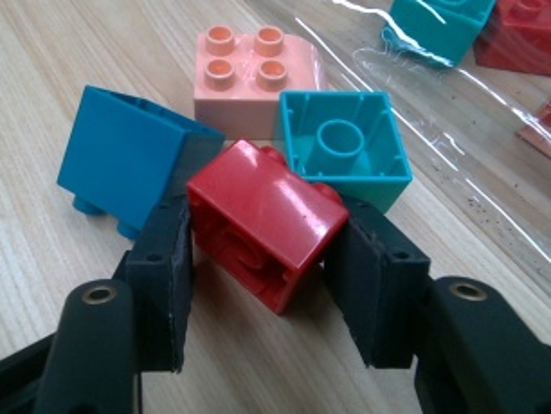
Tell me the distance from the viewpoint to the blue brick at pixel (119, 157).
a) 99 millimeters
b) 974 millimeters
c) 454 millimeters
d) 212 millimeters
a

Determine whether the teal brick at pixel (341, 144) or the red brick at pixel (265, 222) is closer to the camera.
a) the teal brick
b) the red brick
b

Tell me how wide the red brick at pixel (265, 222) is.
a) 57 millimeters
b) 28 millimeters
b

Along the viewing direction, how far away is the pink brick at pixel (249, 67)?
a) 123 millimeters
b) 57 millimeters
a

